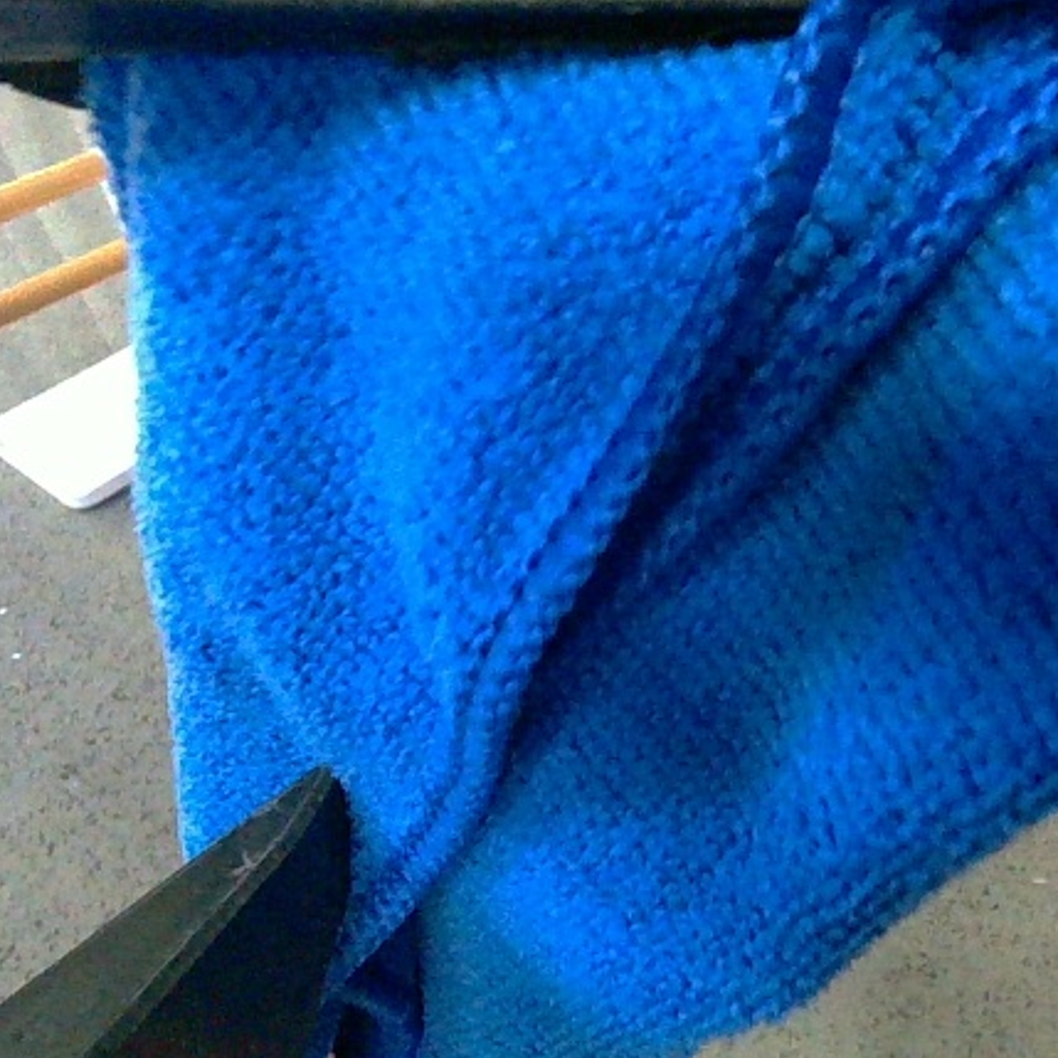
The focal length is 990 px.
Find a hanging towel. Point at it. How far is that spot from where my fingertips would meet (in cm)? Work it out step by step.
Where the fingertips would meet: at (739, 797), depth ≈ 10.0 cm
Hanging towel: at (736, 519), depth ≈ 7.3 cm
Ahead = object depth − fingertip depth = 7.3 − 10.0 = -2.7 cm
Right of the fingertips ≈ -0.2 cm
Down from the fingertips ≈ -2.7 cm
Distance = √(ahead² + right² + down²) = √((-2.7)² + (-0.2)² + (-2.7)²) = 3.8 cm
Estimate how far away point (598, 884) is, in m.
0.088
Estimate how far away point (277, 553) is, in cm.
8.9
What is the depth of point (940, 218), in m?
0.063
